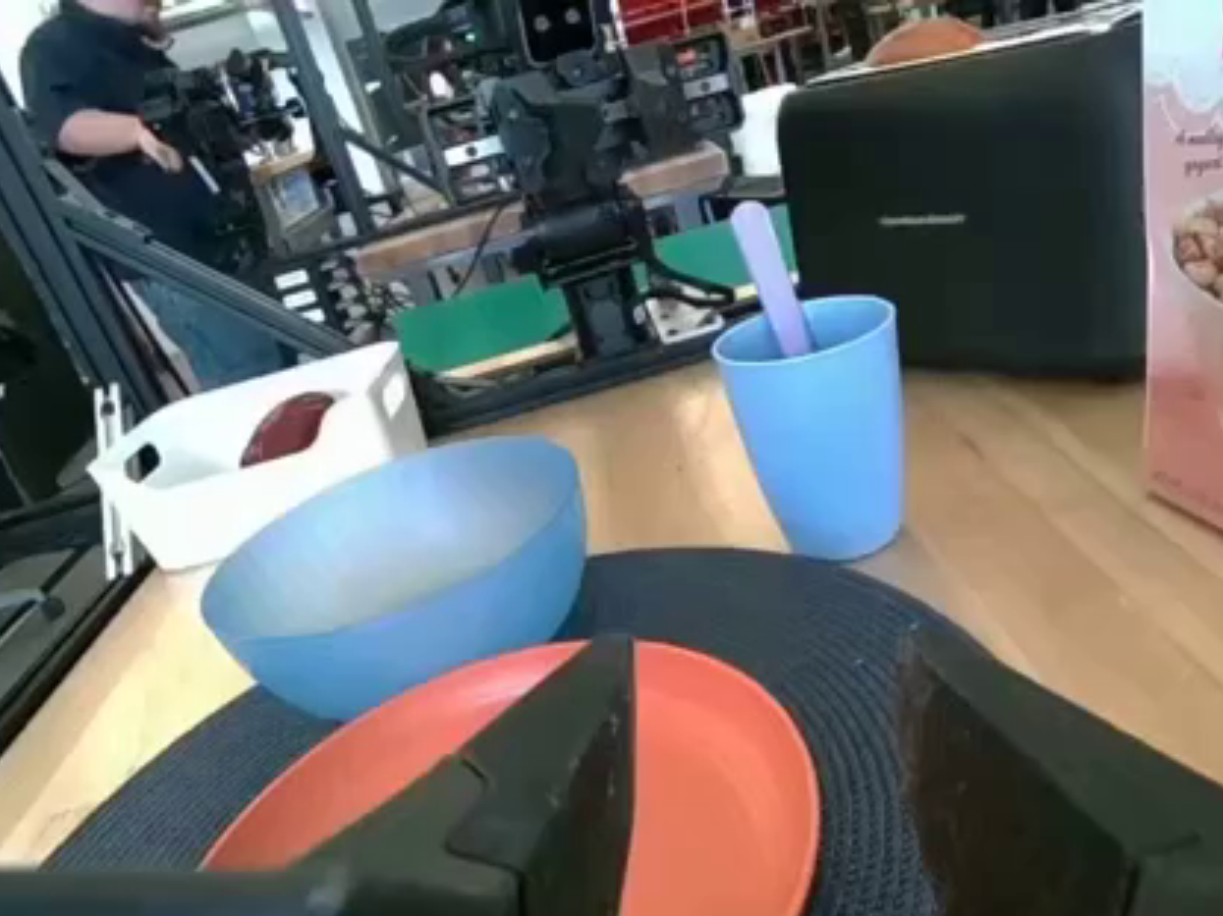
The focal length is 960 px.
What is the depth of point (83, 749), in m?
0.468
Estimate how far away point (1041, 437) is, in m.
0.485
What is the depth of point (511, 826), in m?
0.064
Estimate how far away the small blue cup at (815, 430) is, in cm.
40.0
